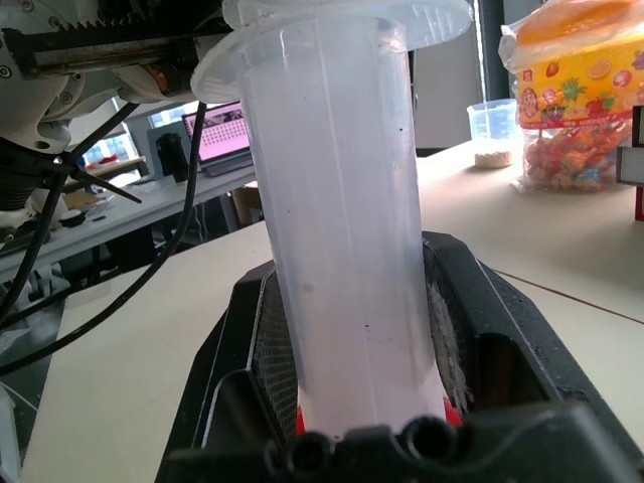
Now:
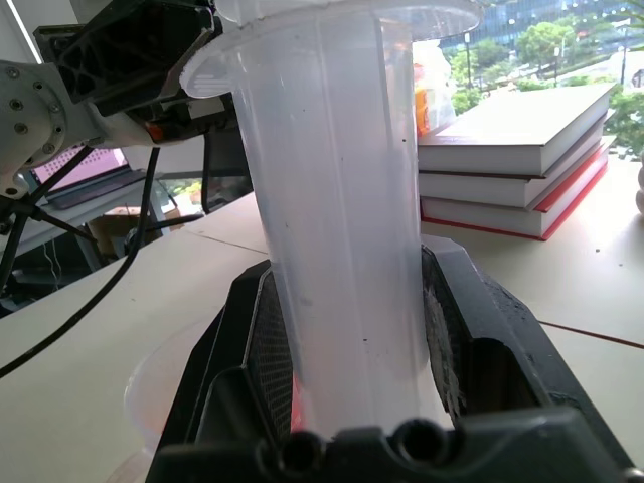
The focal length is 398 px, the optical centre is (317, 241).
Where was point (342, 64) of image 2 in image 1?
moved
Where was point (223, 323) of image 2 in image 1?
on the gripper
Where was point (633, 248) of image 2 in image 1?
out of view
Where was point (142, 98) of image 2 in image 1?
moved
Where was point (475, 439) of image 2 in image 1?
on the gripper
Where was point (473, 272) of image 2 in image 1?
on the gripper
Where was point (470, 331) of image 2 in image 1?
on the gripper
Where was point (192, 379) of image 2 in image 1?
on the gripper
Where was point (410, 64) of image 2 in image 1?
moved
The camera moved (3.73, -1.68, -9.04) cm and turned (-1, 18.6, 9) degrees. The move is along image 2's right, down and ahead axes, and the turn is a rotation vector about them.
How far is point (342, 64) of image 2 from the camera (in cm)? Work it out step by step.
Match in image 1: it moved, so can't triangulate
Estimated depth ≈ 7.0 cm
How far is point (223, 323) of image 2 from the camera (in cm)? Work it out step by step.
Match in image 1: it moves with the camera, so can't triangulate
Estimated depth ≈ 7.5 cm
